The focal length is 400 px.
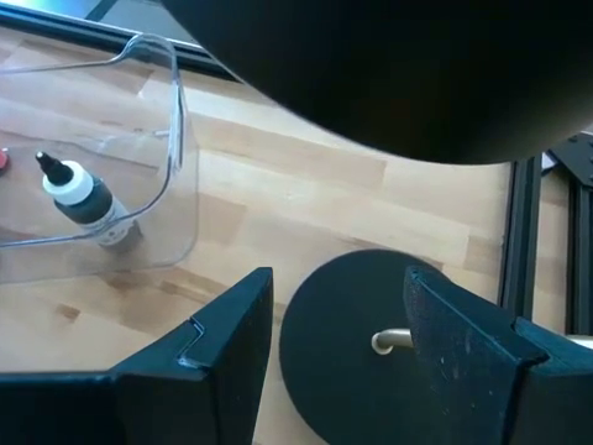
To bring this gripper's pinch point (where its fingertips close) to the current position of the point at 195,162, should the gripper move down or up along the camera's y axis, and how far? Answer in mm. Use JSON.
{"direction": "up", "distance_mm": 77}

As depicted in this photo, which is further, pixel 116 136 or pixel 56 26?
pixel 56 26

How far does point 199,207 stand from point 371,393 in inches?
8.61

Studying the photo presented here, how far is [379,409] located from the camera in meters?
0.28

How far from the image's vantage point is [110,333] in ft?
1.07

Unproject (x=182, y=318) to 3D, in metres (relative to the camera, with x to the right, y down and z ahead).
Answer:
(-0.093, 0.078, 0.332)

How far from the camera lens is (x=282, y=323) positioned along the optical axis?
303mm

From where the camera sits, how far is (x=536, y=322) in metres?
0.32

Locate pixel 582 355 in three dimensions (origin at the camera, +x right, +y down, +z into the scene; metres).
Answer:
(0.045, 0.021, 0.061)

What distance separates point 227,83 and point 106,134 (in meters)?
0.14

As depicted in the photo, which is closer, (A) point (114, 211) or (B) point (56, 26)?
(A) point (114, 211)

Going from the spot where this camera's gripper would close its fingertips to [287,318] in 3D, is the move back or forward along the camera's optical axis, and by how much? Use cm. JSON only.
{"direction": "forward", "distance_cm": 19.6}

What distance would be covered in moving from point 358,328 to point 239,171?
0.622 feet

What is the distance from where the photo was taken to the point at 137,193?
387mm

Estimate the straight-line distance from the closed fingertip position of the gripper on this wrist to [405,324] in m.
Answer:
0.21

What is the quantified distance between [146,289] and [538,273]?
335mm

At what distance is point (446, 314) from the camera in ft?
0.27

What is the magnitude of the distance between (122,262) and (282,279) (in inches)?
5.51

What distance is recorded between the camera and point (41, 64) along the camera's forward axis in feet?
1.53

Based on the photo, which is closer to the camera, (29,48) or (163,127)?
(163,127)

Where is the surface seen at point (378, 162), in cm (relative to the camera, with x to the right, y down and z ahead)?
(8.1, -5.9, 39.6)

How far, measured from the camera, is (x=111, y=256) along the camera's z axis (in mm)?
356

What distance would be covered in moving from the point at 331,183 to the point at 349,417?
0.20 m

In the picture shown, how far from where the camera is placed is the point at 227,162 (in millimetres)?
400

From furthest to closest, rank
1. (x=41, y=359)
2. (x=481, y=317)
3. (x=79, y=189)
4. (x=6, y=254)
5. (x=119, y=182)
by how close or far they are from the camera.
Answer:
(x=119, y=182), (x=6, y=254), (x=41, y=359), (x=79, y=189), (x=481, y=317)

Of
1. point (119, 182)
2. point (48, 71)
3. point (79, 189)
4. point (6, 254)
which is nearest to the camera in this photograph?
point (79, 189)

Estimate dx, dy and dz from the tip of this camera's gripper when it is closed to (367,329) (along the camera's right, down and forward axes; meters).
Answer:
(0.039, 0.061, 0.191)
